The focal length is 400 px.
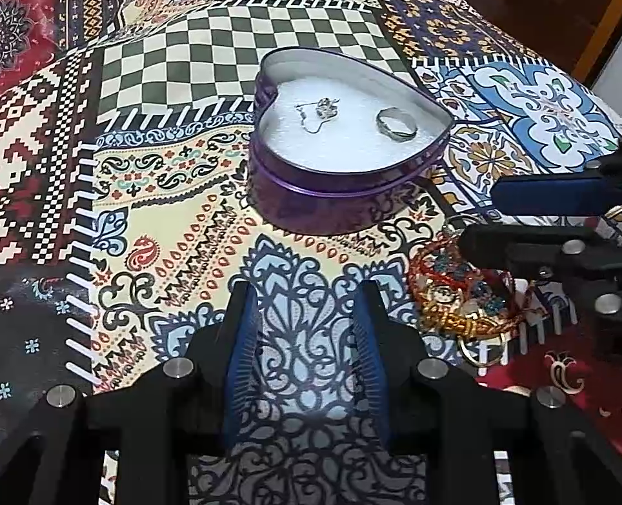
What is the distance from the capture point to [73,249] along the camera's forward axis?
154 mm

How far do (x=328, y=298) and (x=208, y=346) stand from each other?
6.4cm

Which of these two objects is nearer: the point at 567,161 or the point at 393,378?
the point at 393,378

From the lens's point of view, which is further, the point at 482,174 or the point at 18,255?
the point at 482,174

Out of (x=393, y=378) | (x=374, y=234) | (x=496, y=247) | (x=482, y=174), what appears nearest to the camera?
(x=393, y=378)

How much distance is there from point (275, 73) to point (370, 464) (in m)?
0.18

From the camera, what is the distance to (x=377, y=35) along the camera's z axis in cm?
26.3

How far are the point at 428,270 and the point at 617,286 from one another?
82 millimetres

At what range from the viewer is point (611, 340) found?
0.249 feet

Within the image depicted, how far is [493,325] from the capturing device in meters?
0.14

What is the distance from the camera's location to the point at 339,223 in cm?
16.2

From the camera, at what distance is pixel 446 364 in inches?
3.35

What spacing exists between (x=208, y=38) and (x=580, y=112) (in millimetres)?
297

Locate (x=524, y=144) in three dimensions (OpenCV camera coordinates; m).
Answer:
(0.139, -0.065, 0.223)

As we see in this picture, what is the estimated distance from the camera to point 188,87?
0.21 m

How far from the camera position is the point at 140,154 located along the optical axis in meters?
0.19

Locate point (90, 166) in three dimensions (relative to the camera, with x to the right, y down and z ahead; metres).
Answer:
(-0.113, -0.041, 0.177)

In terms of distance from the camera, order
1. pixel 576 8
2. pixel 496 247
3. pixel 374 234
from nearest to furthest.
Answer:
pixel 496 247
pixel 374 234
pixel 576 8

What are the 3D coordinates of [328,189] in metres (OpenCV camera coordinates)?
(0.007, -0.023, 0.145)

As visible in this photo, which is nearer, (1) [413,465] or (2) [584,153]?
(1) [413,465]

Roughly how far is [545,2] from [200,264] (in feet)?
6.83

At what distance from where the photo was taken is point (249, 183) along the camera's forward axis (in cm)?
16.6

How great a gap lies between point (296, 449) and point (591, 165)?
0.507 feet
